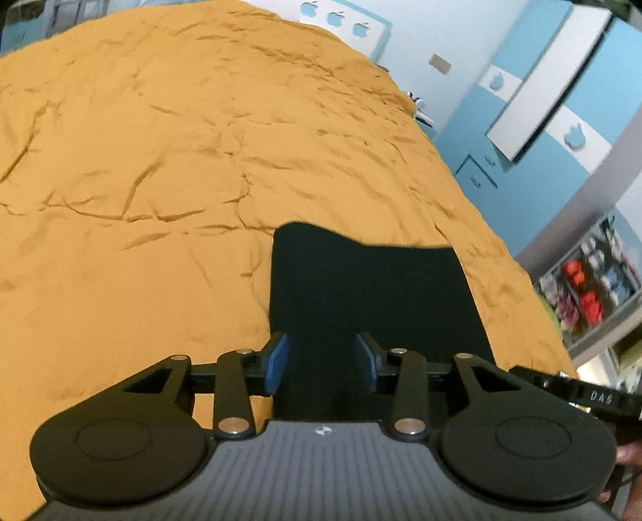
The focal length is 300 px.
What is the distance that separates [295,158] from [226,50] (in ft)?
2.47

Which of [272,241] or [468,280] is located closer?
[272,241]

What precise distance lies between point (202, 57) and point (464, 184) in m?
1.68

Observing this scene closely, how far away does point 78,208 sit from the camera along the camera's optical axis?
9.18 inches

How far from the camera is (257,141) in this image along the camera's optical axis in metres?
0.45

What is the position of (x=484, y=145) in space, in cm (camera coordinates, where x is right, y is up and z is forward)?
(107.2, 75.3, 156.6)

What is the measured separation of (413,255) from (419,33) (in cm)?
187.3

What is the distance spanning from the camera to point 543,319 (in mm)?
433

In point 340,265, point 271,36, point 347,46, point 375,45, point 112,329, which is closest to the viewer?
point 112,329

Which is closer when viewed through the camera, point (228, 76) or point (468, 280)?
point (468, 280)

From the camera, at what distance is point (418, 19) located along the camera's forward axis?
1311 mm

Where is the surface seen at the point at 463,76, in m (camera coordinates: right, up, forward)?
(1.043, 1.324, 1.608)

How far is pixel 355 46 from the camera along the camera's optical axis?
144.1 cm

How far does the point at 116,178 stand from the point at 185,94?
0.31 m

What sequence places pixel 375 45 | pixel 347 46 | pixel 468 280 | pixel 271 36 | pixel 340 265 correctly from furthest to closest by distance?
pixel 375 45
pixel 347 46
pixel 271 36
pixel 468 280
pixel 340 265

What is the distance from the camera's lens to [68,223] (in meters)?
0.21

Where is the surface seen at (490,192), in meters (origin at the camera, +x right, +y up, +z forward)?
(1.027, 0.421, 1.505)

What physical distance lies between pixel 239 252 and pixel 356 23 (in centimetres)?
178.1

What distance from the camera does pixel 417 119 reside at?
155.6 cm

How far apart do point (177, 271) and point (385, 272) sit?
20.2 centimetres

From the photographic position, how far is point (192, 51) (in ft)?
2.34

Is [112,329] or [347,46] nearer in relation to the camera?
[112,329]

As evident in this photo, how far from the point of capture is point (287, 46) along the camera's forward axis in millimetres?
1003
